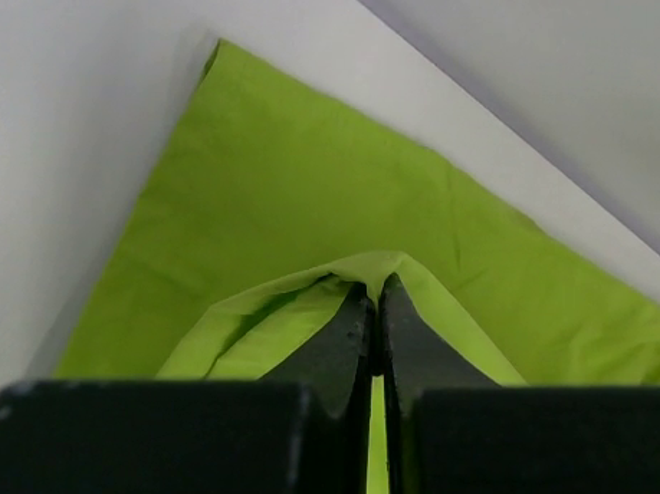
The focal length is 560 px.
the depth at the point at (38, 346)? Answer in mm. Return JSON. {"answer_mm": 301}
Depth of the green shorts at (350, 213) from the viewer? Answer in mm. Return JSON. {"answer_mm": 369}
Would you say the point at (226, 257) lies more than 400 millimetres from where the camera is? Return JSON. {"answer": false}
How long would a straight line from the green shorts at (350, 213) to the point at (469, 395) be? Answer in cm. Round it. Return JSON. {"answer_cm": 33}
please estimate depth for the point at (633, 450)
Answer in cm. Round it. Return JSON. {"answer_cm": 3}
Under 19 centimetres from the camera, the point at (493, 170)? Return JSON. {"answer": false}
